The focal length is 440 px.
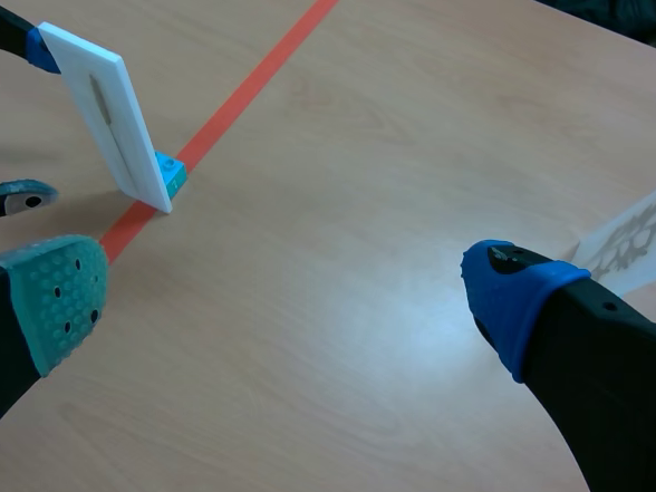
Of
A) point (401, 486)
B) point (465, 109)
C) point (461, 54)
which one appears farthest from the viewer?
point (461, 54)

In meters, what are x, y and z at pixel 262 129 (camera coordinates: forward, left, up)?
(0.404, 0.060, 0.107)

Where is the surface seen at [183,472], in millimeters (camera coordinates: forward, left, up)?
(275, 92, -144)

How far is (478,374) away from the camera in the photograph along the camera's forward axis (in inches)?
12.75

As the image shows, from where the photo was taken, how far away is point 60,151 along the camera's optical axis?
371 mm

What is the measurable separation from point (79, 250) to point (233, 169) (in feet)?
0.95

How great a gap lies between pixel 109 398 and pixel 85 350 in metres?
0.04

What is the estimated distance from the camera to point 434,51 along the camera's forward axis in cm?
47.7

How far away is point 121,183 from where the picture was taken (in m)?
0.35

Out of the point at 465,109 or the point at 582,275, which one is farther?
the point at 465,109

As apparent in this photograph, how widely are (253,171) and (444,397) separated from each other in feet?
0.79

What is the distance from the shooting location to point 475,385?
320 mm

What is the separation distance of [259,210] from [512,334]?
29.4 centimetres

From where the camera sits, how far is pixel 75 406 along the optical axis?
285mm

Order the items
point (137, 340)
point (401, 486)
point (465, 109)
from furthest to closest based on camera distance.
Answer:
1. point (465, 109)
2. point (137, 340)
3. point (401, 486)

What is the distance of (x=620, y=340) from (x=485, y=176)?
14.36 inches

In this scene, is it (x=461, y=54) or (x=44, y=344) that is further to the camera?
(x=461, y=54)

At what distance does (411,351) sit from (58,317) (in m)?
0.27

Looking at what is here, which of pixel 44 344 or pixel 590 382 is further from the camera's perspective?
pixel 44 344

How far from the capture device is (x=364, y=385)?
31.2 cm

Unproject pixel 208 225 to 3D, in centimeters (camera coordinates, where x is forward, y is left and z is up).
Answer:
(35.4, 9.7, 1.6)

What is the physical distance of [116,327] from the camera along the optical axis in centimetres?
31.1

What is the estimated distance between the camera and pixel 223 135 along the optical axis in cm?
39.6
